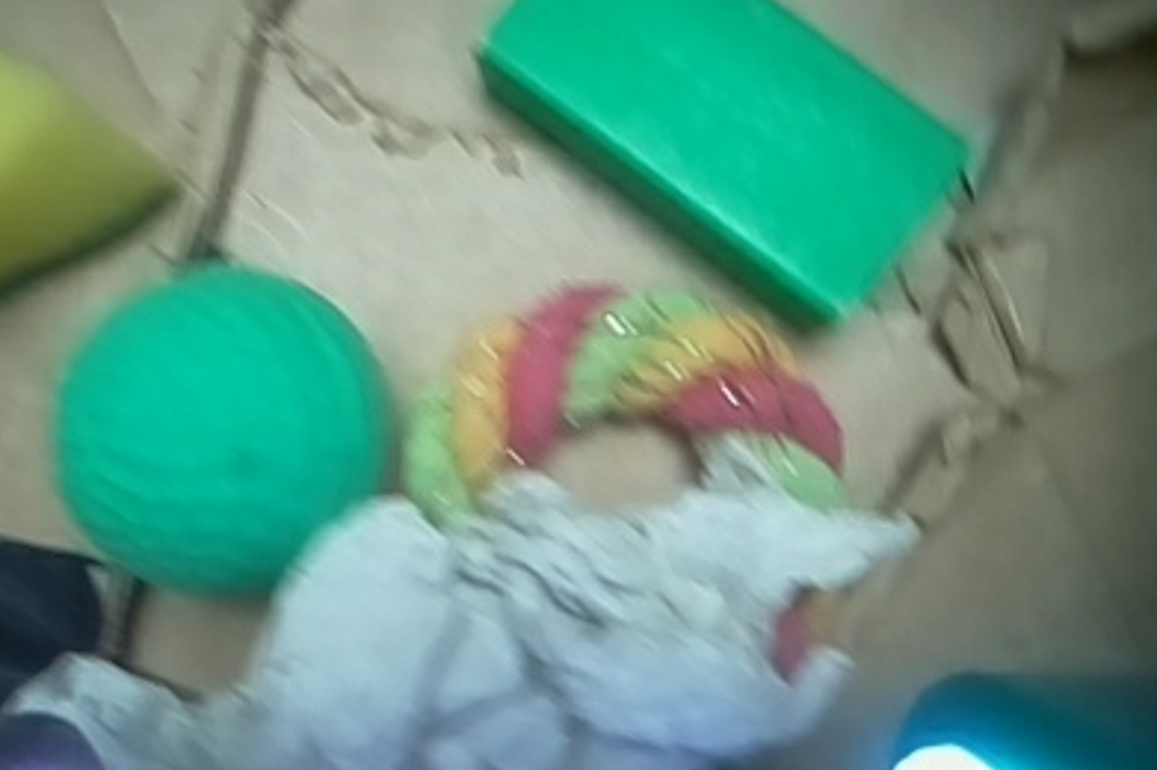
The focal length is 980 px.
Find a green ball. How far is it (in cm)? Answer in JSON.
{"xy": [223, 416], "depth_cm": 10.6}
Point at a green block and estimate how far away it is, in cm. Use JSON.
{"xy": [729, 119], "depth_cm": 12.4}
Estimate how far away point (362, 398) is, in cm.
11.2
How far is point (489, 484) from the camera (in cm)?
12.6
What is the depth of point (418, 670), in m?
0.103
